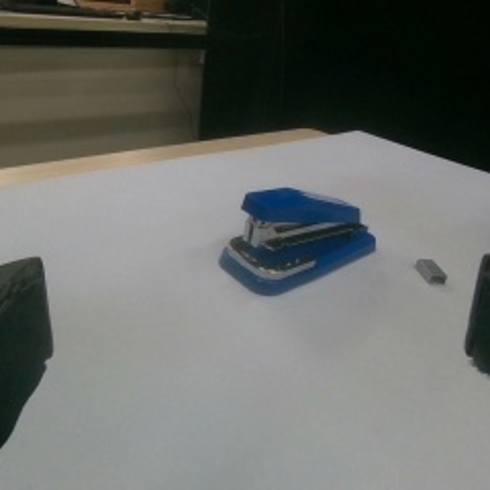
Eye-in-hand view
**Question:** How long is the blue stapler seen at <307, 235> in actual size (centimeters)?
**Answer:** It comes to about 11 centimeters.

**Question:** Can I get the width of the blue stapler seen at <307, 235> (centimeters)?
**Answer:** Roughly 7 centimeters.

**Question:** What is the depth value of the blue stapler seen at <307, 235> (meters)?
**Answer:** Approximately 0.33 meters.

